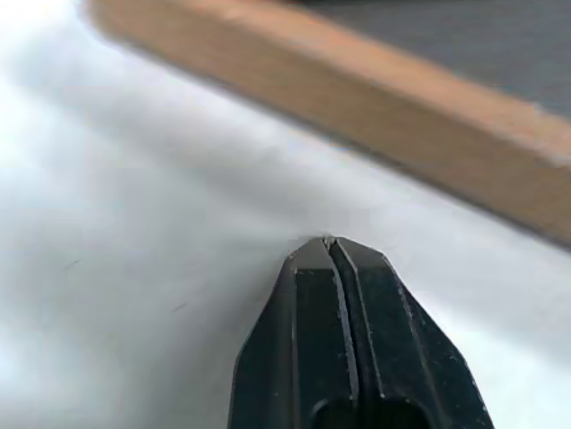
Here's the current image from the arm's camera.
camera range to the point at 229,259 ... 3.9 inches.
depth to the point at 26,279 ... 3.8 inches.
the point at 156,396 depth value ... 3.5 inches.
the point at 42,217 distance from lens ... 4.0 inches.
